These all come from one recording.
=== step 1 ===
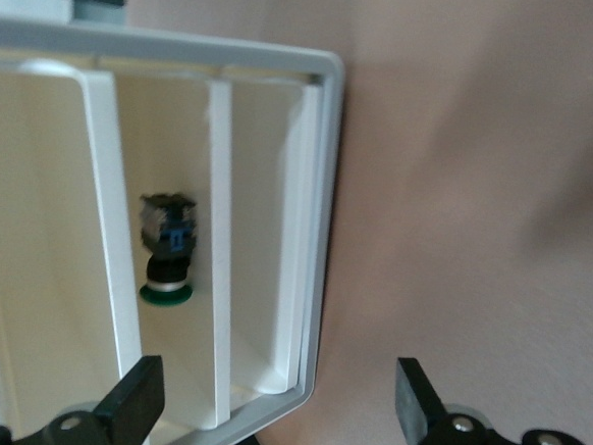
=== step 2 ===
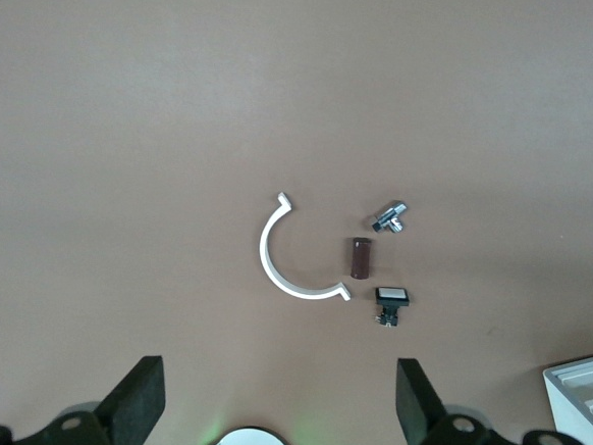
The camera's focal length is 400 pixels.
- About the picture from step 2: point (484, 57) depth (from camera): 0.55m
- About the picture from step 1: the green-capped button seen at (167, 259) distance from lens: 0.28m
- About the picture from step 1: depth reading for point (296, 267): 0.30m
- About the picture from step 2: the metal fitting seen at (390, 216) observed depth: 0.60m
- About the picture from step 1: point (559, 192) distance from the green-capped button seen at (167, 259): 0.24m
